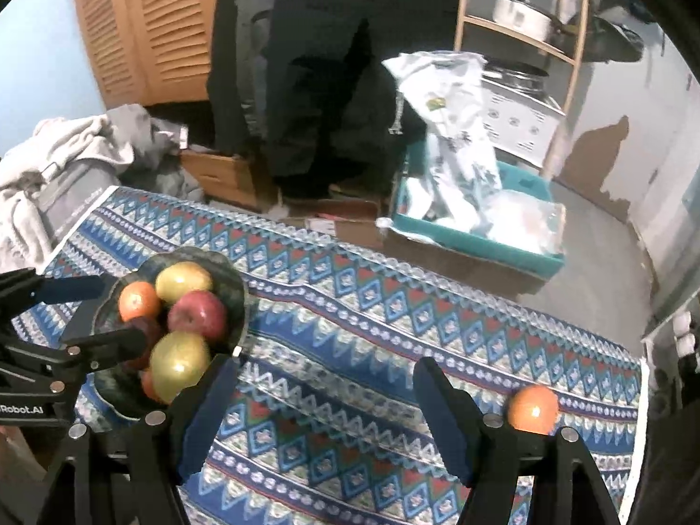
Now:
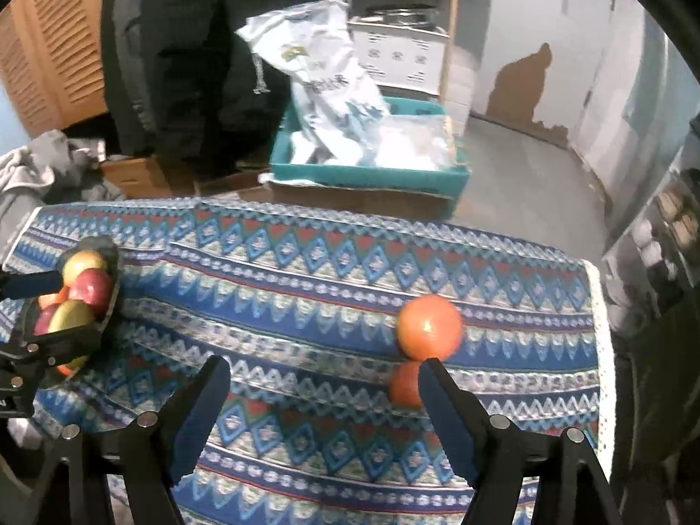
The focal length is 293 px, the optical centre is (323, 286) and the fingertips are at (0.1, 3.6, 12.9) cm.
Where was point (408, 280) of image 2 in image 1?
[518, 364]
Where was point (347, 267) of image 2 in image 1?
[474, 345]
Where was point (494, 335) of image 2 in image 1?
[568, 419]
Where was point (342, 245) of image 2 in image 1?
[473, 324]
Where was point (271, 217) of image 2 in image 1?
[410, 280]
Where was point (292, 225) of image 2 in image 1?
[431, 294]
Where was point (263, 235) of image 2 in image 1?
[402, 298]
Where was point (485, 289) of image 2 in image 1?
[570, 378]
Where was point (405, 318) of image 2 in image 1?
[520, 403]
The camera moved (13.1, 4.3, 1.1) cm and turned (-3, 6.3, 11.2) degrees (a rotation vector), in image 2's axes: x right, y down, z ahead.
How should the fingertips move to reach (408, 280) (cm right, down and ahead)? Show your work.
Match in image 1: (518, 364)
Lens distortion: too large to triangulate
Depth by eye ≈ 32.3 cm
Right of the camera ≈ 9.7 cm
Down from the camera ≈ -0.7 cm
Offset = (right, down, depth) - fingertips = (9.7, -0.7, 32.3) - (0.1, 3.6, 12.9) = (9.6, -4.3, 19.4) cm
Between the fingers? no
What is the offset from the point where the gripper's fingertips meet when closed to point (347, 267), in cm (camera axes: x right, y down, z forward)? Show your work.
Match in image 1: (474, 345)
Lens distortion: too large to triangulate
Depth by eye ≈ 33.1 cm
Right of the camera = (x - centre x) × depth / focal length = (347 - 323) × 33.1 / 293 = 2.7 cm
Down from the camera = (y - centre y) × depth / focal length = (267 - 286) × 33.1 / 293 = -2.1 cm
Offset = (right, down, depth) - fingertips = (2.7, -2.1, 33.1) - (0.1, 3.6, 12.9) = (2.6, -5.7, 20.2) cm
Between the fingers? no
